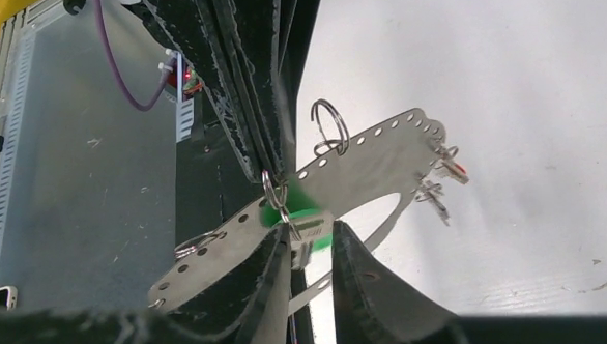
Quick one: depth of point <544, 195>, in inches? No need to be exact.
approx. 14 inches

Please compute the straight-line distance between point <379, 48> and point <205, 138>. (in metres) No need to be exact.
approx. 0.23 metres

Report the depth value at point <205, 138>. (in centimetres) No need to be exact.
approx. 54 centimetres

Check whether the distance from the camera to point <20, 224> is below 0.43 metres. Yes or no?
no

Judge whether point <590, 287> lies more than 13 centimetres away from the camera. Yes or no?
yes

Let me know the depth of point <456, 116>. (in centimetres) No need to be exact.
approx. 40 centimetres

